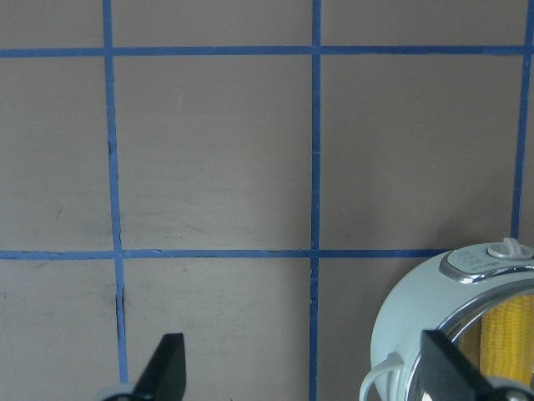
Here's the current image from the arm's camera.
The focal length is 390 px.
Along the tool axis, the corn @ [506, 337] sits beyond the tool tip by 8 inches.
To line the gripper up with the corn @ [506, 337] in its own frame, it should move 9 inches right and 4 inches down.
